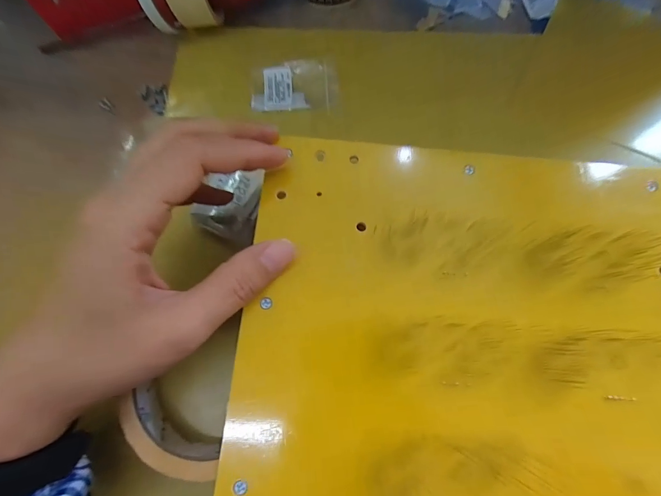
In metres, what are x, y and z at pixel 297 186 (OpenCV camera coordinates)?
(-0.016, -0.031, 0.170)

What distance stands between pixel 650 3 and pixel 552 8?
0.08 m

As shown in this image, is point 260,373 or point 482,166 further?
point 482,166

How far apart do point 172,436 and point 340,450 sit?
10.1cm

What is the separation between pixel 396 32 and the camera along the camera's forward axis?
0.872 ft

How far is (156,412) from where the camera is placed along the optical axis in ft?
0.62

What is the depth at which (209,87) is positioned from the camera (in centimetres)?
25.0

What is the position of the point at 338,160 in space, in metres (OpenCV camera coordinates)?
(0.004, -0.045, 0.175)

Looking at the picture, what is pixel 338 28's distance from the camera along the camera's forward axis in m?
0.27

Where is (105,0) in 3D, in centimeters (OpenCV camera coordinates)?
(-16.8, -18.5, 25.3)

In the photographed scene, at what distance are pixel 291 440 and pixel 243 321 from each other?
0.173 ft

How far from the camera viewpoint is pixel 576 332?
15.3cm

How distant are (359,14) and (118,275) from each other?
0.27m

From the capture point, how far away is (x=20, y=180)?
0.822 ft

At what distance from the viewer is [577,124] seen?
23.8 cm

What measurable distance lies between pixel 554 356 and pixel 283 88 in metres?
0.23

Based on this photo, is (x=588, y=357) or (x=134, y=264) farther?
(x=588, y=357)

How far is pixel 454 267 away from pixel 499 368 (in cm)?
4.7

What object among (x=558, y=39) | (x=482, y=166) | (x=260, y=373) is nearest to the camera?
(x=260, y=373)

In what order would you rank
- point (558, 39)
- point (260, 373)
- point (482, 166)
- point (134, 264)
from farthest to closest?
point (558, 39), point (482, 166), point (260, 373), point (134, 264)

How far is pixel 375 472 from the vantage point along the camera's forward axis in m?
0.13

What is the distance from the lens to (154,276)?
13.4 centimetres

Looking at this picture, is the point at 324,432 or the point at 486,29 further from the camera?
the point at 486,29
